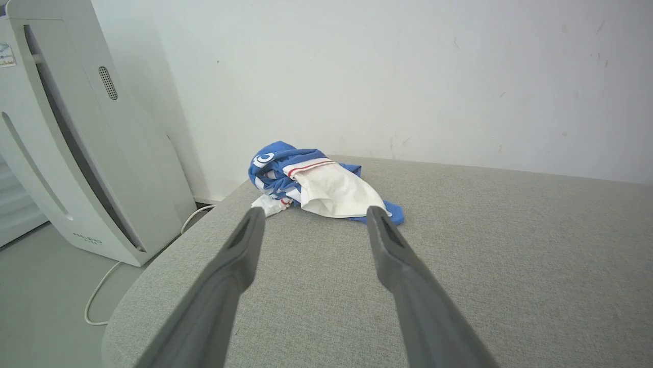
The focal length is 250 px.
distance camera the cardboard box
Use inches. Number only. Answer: can't see any cardboard box
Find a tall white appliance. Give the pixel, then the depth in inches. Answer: <77, 147>, 24.3 inches
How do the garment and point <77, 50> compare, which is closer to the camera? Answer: garment
